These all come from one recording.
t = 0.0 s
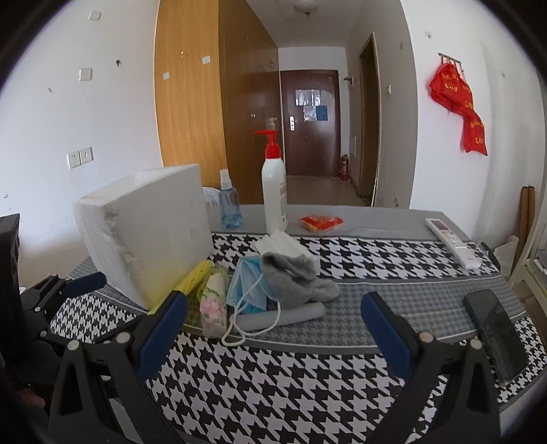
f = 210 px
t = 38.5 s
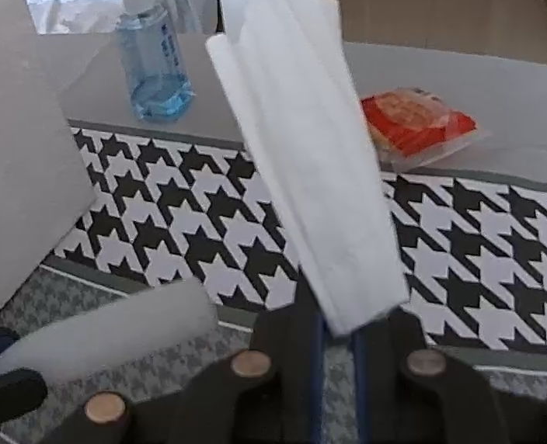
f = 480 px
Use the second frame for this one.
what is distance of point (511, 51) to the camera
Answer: approximately 1.76 m
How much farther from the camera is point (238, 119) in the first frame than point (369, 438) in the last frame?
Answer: 1.43 m
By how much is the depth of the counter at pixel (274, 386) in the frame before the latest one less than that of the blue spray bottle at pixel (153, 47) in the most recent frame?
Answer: 0.20 m
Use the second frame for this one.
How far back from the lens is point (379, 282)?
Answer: approximately 0.10 m
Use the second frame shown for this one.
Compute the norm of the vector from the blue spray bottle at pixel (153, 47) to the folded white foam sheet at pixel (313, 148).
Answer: approximately 0.29 m
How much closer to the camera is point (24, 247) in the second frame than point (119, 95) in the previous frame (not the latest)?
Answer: 0.58 m
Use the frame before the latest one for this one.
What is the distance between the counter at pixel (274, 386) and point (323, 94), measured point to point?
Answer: approximately 3.90 m
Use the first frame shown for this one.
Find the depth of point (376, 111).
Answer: approximately 2.06 m
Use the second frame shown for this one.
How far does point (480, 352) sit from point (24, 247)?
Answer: approximately 0.28 m
